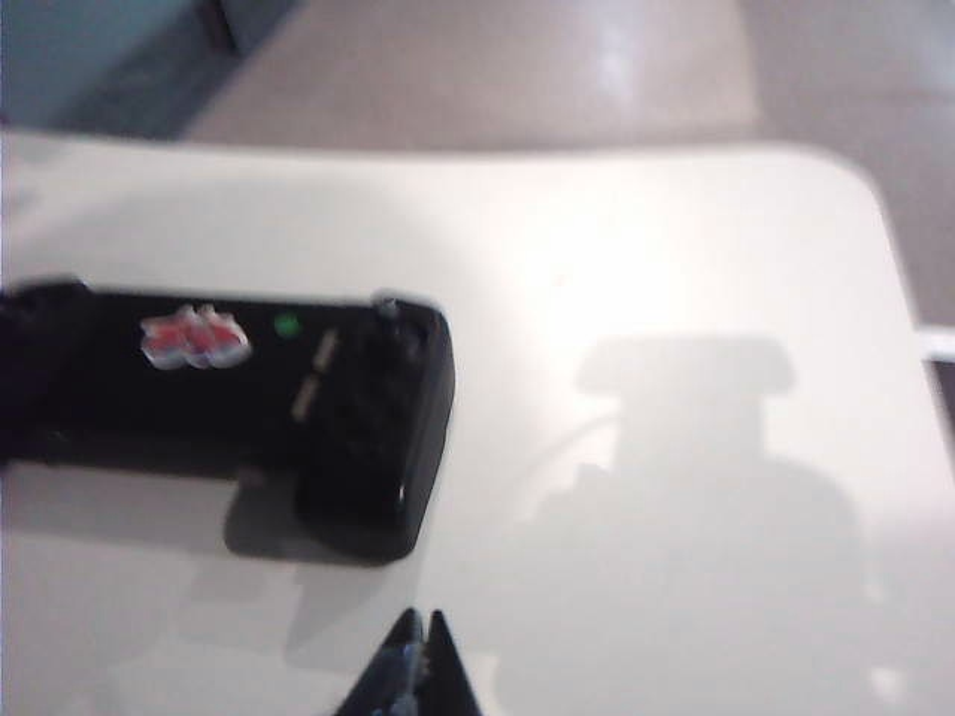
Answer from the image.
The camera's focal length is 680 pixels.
Splitting the photo into two halves along a vertical line through the gripper, is the green light seen at x=287, y=324 missing from the right or left part?
Right
Rotate the picture 90 degrees anticlockwise: which edge, bottom or top, is the green light seen at x=287, y=324 now closer to?
Bottom
